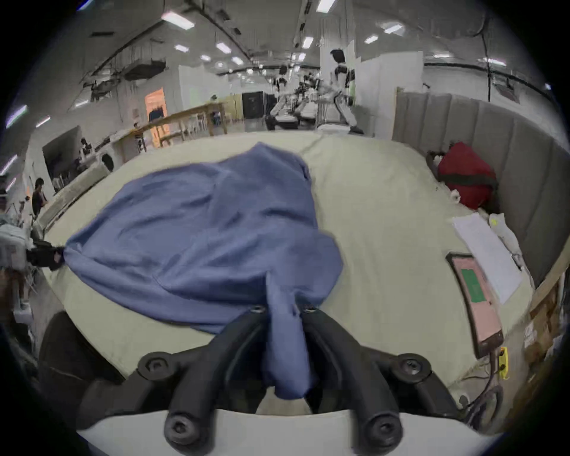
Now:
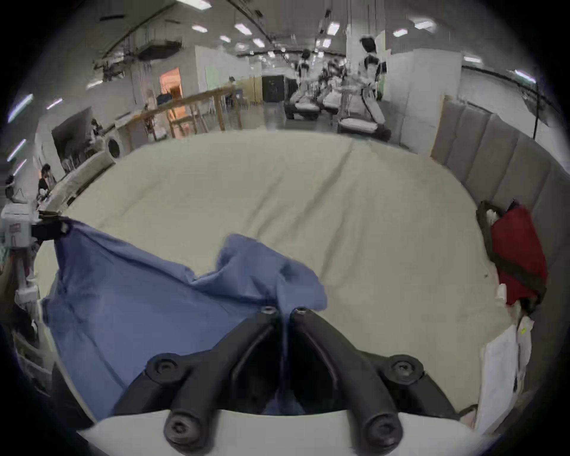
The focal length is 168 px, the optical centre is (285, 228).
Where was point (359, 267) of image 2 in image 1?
[329, 177]
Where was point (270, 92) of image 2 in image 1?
[251, 108]
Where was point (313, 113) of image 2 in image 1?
[292, 124]
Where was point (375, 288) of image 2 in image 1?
[341, 183]
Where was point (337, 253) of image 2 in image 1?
[314, 172]
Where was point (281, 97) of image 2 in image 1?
[261, 113]
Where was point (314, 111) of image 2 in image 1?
[293, 122]
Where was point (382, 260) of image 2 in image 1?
[344, 175]
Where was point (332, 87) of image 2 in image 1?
[308, 98]
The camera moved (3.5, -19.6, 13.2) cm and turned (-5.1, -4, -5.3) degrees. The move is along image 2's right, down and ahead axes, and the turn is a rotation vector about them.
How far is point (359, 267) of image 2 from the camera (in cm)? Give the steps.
Match in image 1: (329, 177)
Lens distortion: too large to triangulate
Estimated depth ≈ 22.1 cm
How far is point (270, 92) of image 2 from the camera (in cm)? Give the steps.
Match in image 1: (251, 108)
Lens distortion: too large to triangulate
Estimated depth ≈ 576.6 cm
